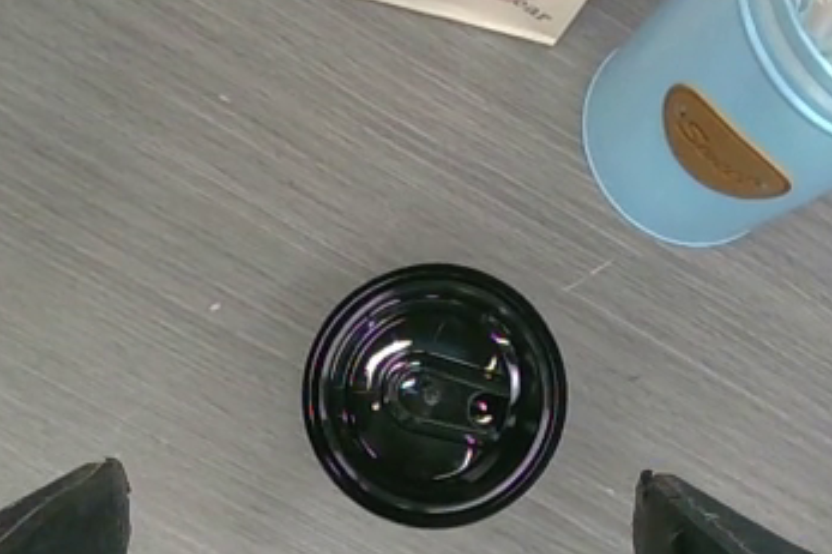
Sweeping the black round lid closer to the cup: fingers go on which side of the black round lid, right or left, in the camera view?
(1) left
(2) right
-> 1
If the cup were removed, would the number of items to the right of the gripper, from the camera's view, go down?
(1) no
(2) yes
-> 2
